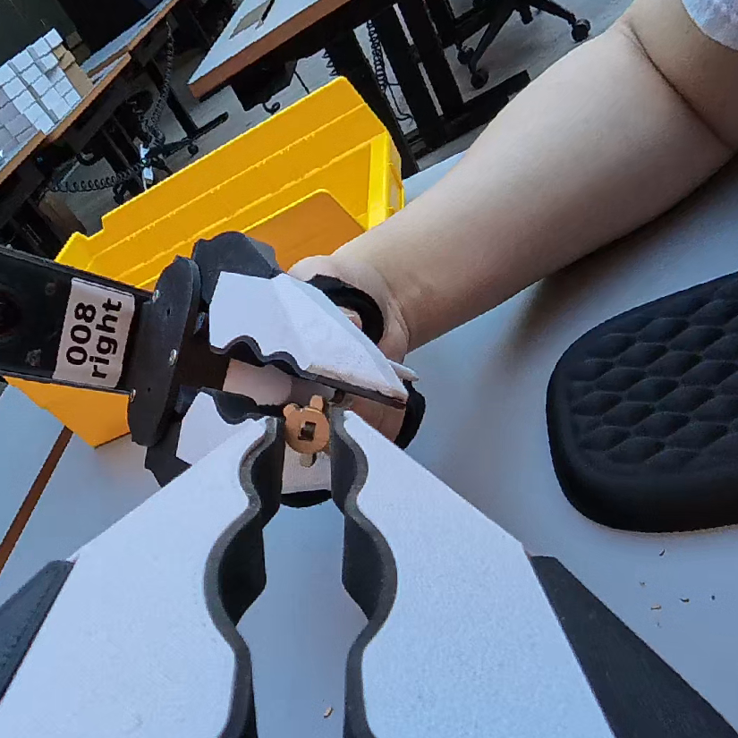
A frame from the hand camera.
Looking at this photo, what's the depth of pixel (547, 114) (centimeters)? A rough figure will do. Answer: ~40cm.
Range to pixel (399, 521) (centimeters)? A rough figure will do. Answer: ~10cm.
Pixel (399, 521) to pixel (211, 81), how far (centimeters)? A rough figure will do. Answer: ~174cm.
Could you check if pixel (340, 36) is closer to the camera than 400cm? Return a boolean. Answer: True
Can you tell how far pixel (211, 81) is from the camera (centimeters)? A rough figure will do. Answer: ~169cm.
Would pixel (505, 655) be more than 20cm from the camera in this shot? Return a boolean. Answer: False
